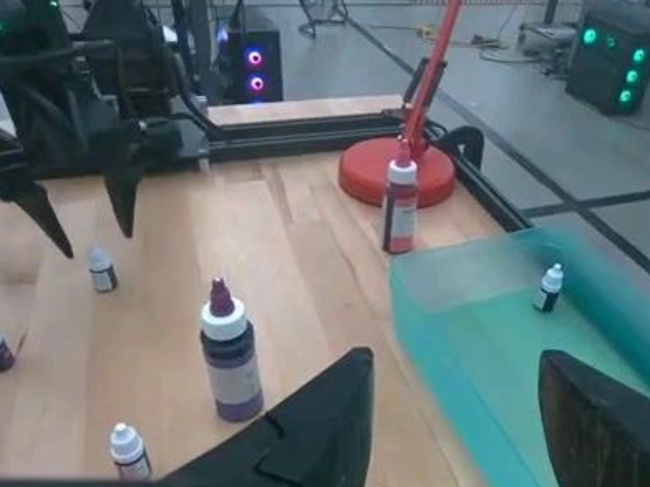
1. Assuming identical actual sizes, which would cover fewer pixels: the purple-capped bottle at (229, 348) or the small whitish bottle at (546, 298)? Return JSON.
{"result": "the small whitish bottle"}
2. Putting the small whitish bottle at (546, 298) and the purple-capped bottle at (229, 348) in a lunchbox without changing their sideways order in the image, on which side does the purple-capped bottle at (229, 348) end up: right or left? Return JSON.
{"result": "left"}
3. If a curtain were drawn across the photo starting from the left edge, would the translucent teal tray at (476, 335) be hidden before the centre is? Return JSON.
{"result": "no"}
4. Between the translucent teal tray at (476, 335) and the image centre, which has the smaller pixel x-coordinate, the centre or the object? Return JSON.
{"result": "the centre"}
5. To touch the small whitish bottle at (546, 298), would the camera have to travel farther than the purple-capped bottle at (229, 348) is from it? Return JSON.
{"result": "yes"}
